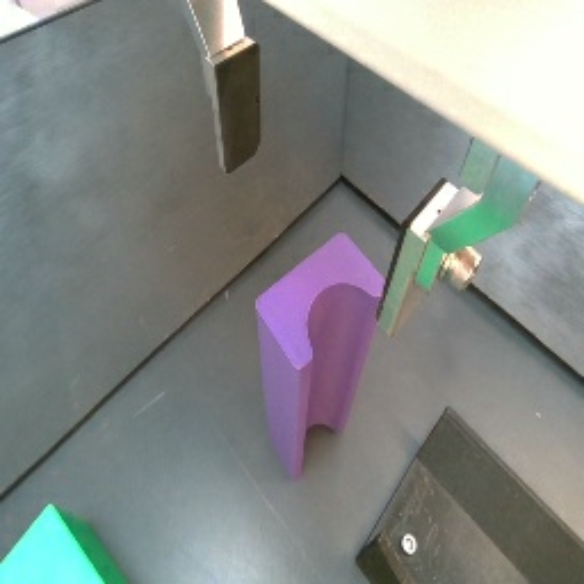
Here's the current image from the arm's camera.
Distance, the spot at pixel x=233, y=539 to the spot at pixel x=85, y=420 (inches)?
~5.8 inches
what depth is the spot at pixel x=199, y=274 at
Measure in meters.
~0.341 meters
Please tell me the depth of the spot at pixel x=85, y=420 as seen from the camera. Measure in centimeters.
~30.1 centimeters
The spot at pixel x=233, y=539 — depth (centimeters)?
~26.3 centimeters
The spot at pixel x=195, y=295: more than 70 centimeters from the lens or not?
No
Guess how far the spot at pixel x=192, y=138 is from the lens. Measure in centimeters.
~32.9 centimeters
